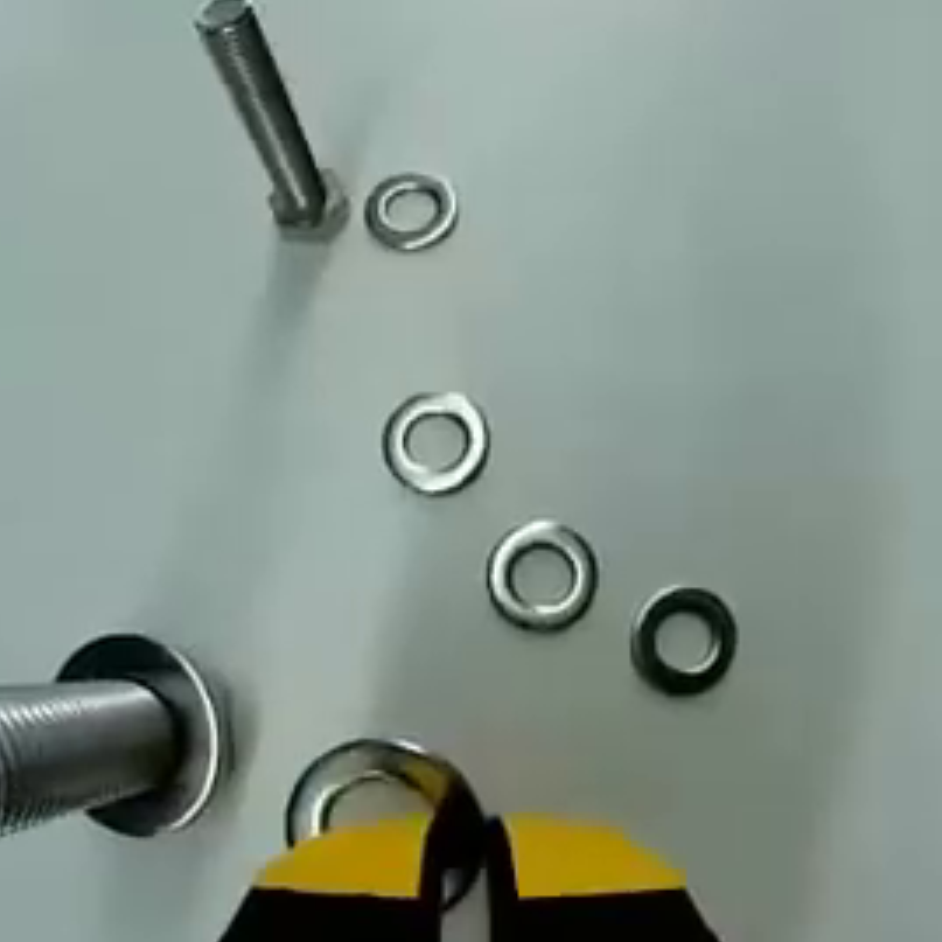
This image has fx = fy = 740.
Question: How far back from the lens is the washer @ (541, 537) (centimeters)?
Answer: Close to 13.3 centimeters.

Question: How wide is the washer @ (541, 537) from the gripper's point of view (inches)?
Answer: 0.8 inches, roughly.

